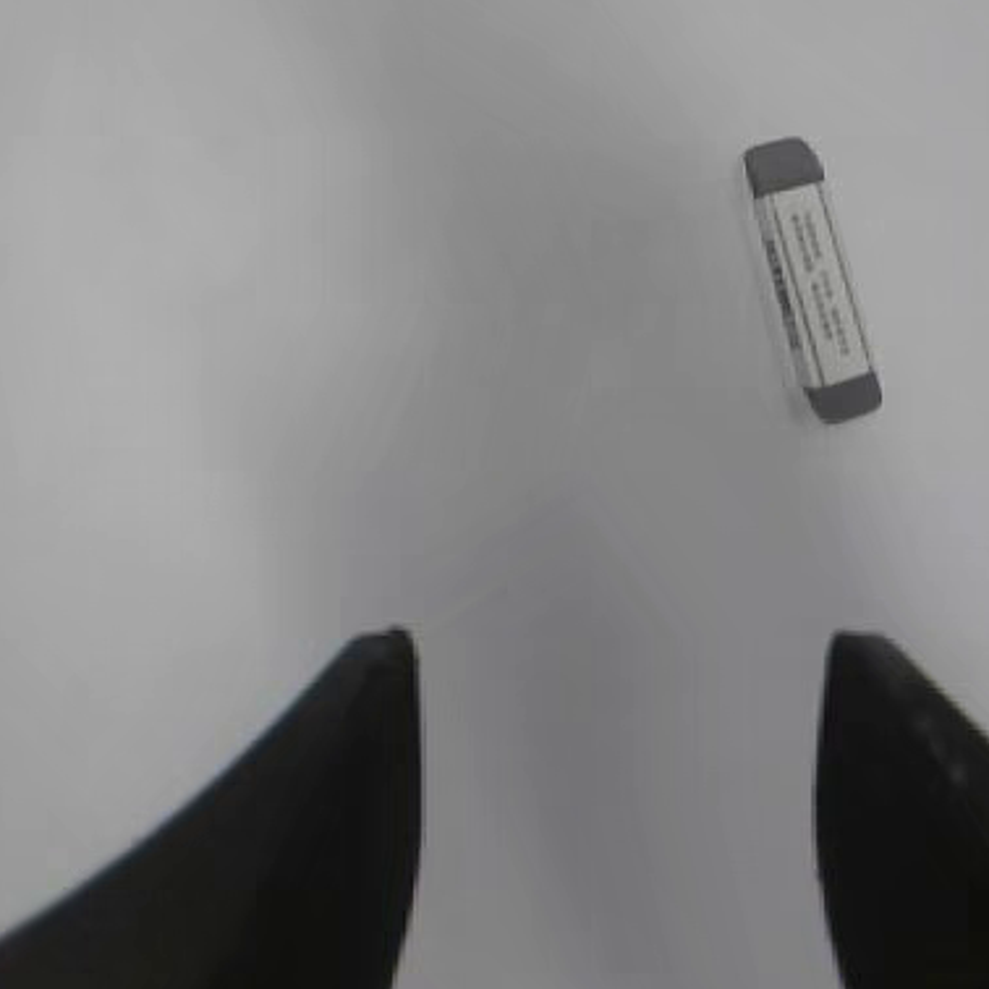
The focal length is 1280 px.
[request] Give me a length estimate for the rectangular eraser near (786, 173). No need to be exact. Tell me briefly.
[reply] The maximum extent of the rectangular eraser near (786, 173) is roughly 7 cm.
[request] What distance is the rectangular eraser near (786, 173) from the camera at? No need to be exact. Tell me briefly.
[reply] From where the picture was taken, the rectangular eraser near (786, 173) is about 29 cm away.
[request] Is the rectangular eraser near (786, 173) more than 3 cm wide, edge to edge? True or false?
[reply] False.
